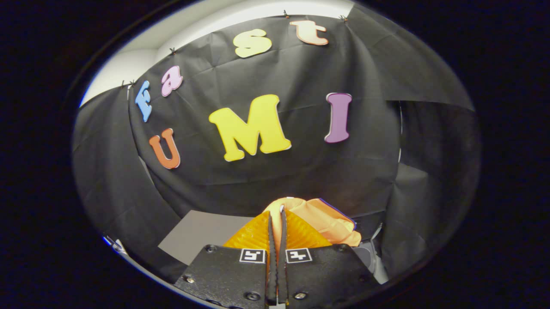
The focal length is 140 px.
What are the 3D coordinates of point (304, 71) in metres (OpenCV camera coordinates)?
(0.114, -0.446, 0.507)

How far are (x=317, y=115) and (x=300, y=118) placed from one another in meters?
0.082

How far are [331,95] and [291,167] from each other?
1.533 ft

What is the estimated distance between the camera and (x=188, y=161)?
73.4 cm

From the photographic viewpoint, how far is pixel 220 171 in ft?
2.460

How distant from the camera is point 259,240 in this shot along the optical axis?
8.3cm

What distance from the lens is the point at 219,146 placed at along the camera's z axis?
684 mm

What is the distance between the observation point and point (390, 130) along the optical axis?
0.541 m

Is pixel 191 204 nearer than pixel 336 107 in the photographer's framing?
No

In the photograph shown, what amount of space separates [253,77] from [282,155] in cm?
46.2

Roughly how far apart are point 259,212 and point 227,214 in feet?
0.876

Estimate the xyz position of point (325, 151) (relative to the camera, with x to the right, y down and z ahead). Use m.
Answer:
(0.236, -0.029, 0.676)

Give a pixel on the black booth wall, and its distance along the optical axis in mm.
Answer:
(300,171), 731 mm

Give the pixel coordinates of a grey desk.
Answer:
(197,234)

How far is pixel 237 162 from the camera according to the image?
0.720 metres

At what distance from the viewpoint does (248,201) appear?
0.823 meters

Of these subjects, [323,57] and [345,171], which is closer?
[323,57]

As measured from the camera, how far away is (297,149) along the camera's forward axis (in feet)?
2.224

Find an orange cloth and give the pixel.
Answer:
[320, 221]
